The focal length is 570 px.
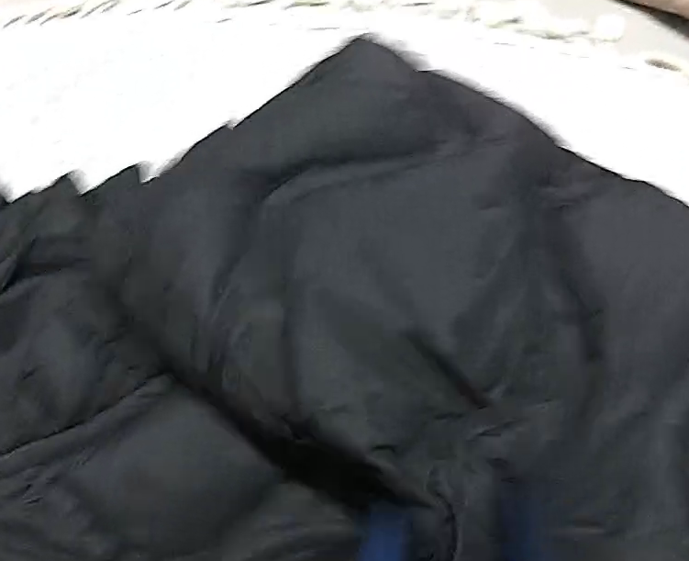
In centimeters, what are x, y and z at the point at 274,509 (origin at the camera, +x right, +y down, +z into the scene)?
(-1.6, 4.7, 11.2)

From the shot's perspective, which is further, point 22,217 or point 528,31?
point 528,31

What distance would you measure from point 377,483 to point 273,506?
0.02 m

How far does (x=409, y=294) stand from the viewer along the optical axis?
125 millimetres

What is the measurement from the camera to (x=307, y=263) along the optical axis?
12.5cm

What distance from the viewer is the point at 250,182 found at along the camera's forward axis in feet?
0.46

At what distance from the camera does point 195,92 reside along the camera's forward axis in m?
0.22

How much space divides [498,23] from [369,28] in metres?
0.08

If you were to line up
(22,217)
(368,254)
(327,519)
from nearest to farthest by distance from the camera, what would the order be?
(327,519)
(368,254)
(22,217)

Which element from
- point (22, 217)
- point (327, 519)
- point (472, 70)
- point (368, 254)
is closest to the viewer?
point (327, 519)

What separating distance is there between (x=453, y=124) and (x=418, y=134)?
0.01 meters

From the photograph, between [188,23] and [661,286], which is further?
[188,23]

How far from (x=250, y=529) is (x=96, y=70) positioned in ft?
0.69

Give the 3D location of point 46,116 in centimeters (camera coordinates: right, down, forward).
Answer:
(-12.6, -7.0, 20.7)

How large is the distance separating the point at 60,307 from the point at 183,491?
6.0 cm

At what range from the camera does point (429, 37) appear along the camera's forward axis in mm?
262

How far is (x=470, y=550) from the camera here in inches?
3.85

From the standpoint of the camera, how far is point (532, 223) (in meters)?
0.14

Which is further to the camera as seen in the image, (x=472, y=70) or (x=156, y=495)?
(x=472, y=70)

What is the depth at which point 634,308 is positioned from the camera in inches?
5.09

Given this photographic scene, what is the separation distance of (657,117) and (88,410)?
0.880ft

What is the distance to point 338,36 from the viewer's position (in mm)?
255

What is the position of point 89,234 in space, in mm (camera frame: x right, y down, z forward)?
(-72, -14, 149)
